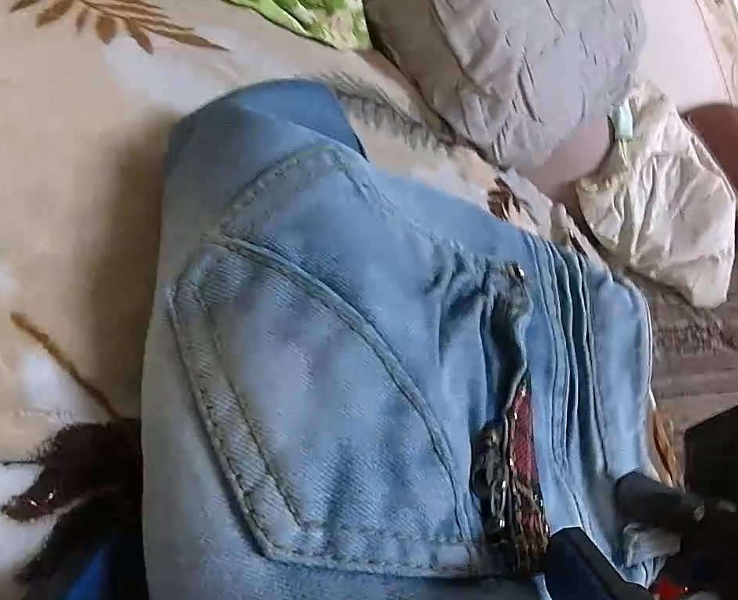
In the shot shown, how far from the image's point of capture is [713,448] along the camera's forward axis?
244 millimetres

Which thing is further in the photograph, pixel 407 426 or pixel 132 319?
pixel 132 319

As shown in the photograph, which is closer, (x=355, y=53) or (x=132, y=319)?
(x=132, y=319)

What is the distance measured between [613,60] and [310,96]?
491mm

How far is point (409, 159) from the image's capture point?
1.113 feet

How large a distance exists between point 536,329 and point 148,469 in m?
0.135

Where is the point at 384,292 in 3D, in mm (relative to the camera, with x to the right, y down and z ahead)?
(4, -2, 114)

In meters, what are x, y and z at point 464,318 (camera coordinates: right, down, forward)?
(0.026, 0.005, 0.133)

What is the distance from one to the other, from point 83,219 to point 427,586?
0.136 m

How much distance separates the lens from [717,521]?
0.473 feet

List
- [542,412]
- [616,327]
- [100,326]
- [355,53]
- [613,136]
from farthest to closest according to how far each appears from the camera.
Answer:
1. [613,136]
2. [355,53]
3. [616,327]
4. [542,412]
5. [100,326]

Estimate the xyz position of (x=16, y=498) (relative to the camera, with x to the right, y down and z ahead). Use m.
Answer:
(-0.076, 0.039, 0.077)

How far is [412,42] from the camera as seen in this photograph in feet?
1.245

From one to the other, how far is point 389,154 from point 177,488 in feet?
0.907

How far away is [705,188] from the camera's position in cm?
67.8

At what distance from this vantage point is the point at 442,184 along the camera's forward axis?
36.4 cm

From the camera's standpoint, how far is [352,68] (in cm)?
35.8

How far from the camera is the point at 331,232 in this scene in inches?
4.41

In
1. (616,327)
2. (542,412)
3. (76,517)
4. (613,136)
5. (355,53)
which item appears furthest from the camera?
(613,136)

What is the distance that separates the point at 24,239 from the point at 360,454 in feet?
0.346

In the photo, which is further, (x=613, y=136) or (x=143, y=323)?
(x=613, y=136)

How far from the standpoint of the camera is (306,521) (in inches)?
3.21

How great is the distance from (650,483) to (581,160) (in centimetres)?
61.7
